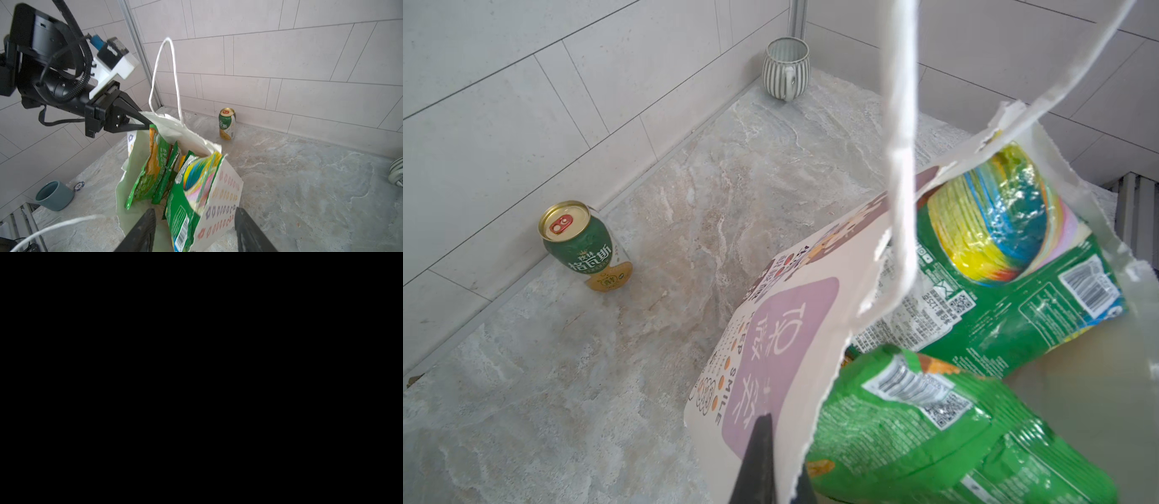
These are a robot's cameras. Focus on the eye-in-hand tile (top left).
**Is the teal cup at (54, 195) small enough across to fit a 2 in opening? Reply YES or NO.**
NO

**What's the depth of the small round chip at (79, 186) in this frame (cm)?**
Somewhere near 56.4 cm.

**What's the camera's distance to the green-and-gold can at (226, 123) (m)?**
I'd estimate 0.534 m.

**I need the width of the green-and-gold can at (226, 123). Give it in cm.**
About 6.0 cm, judging by the image.

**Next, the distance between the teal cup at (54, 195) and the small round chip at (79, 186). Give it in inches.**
They're about 3.8 in apart.

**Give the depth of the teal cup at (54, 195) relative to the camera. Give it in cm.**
The teal cup at (54, 195) sits about 46.8 cm away.

